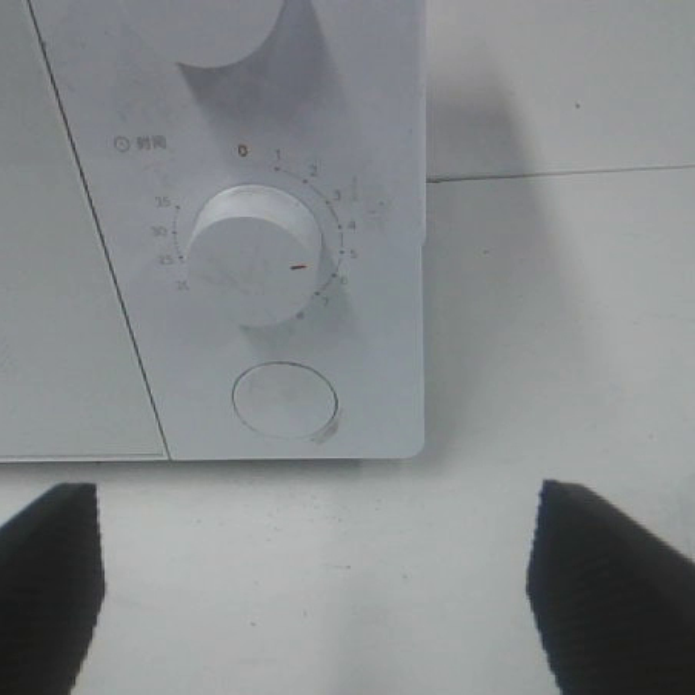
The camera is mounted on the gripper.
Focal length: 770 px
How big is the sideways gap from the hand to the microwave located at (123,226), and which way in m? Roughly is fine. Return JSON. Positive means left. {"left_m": 0.05}
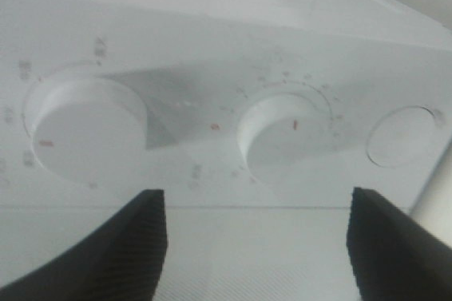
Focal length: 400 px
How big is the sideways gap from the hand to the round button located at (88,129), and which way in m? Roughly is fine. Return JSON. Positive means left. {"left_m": 0.06}
